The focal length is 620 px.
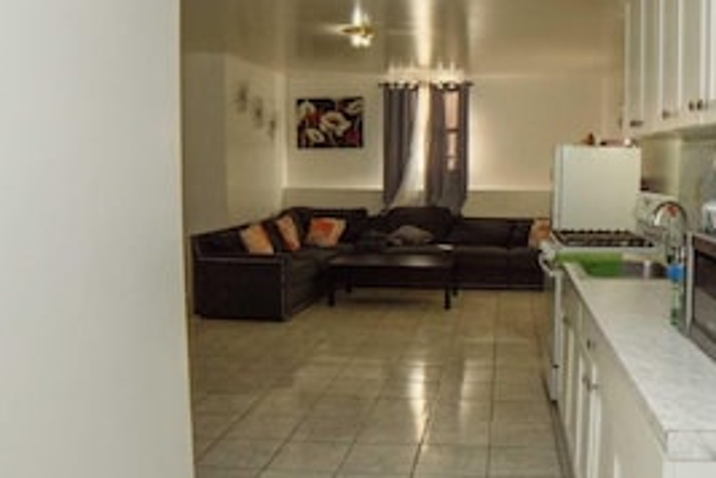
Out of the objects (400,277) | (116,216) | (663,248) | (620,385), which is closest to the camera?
(620,385)

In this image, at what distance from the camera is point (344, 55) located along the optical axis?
632cm

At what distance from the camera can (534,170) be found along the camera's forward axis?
7.43 meters

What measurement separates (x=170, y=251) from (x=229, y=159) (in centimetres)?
474

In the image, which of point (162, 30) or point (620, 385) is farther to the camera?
point (162, 30)

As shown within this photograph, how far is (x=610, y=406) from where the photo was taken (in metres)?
1.63

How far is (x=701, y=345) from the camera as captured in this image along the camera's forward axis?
1398 millimetres

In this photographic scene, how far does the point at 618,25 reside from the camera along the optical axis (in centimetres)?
411

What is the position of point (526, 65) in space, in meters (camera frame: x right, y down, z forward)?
(1.87, -1.86, 6.35)

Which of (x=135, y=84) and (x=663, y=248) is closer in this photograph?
(x=135, y=84)

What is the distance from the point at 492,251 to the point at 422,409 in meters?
3.22

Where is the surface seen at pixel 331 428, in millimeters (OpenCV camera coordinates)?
(-72, 985, 3411)

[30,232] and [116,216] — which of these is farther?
[116,216]

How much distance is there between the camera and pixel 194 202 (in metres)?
6.78

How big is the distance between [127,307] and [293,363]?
8.74 ft

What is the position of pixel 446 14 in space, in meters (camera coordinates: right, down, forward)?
(0.67, -1.57, 4.26)

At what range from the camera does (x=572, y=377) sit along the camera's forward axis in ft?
8.49

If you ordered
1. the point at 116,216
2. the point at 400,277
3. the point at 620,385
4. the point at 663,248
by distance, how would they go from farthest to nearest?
the point at 400,277 > the point at 663,248 > the point at 116,216 > the point at 620,385

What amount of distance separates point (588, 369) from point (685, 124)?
0.92 m

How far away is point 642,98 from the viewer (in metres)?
2.62

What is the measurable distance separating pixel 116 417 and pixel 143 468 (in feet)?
0.75

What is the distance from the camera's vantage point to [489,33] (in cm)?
479

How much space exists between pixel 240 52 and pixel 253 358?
3295mm
